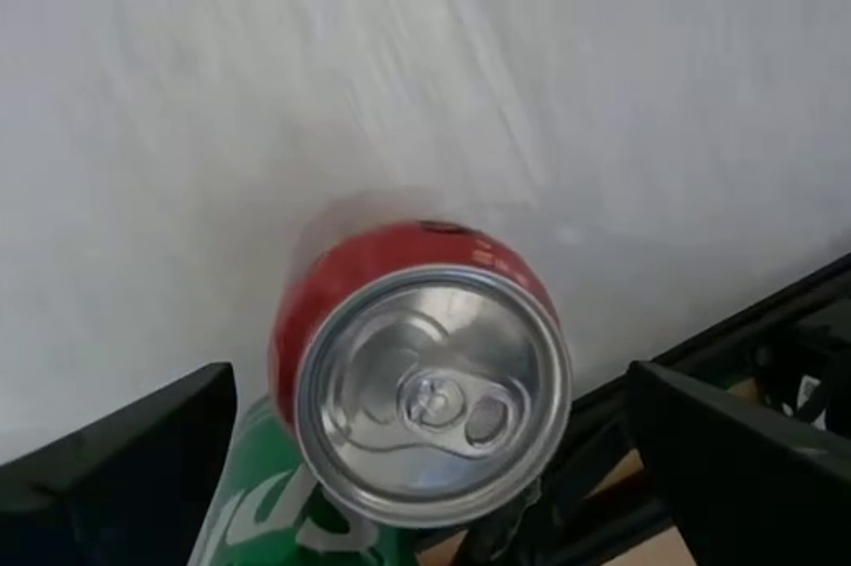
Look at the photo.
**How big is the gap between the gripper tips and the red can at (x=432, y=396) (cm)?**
0.9 cm.

